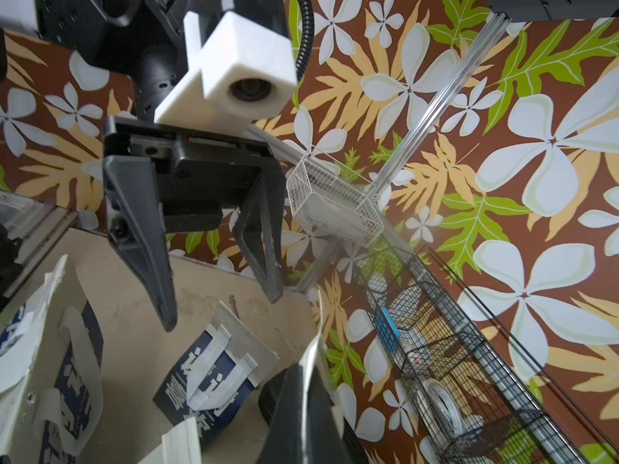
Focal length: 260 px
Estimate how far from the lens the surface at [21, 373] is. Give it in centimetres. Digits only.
20.2
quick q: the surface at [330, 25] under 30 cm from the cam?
no
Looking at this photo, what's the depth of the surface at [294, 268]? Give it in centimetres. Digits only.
97.5
